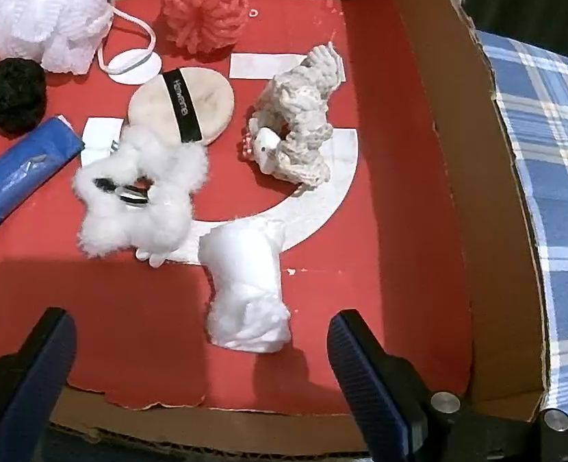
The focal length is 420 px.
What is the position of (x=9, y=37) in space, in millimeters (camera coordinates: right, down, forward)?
(-144, -105, 175)

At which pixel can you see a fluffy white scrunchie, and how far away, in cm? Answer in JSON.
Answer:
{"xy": [140, 200], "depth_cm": 16.9}

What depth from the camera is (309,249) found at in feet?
0.586

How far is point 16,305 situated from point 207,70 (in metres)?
0.148

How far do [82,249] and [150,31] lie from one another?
0.460 ft

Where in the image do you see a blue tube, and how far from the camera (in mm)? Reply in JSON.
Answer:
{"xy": [14, 183], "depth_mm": 164}

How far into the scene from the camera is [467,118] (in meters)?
0.144

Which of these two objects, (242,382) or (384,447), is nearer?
(384,447)

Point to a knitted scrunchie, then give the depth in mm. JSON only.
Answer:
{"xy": [298, 135], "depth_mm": 165}

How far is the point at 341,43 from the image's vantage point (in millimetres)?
240

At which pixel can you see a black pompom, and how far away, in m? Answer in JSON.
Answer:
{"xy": [14, 95], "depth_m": 0.168}

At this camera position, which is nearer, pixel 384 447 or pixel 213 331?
pixel 384 447

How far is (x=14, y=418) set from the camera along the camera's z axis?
6.3cm

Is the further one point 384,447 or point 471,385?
point 471,385

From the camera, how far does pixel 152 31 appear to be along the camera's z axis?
0.224 metres

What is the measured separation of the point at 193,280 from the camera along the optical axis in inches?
6.60

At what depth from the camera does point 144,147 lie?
0.176 meters

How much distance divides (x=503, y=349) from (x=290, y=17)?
0.226 metres

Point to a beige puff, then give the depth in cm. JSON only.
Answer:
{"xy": [181, 104], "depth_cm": 19.3}

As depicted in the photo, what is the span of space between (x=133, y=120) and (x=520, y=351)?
18.6cm

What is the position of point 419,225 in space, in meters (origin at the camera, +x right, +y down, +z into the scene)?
(0.057, -0.002, 0.171)

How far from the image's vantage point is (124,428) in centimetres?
10.8

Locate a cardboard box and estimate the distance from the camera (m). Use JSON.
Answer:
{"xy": [449, 56], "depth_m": 0.156}
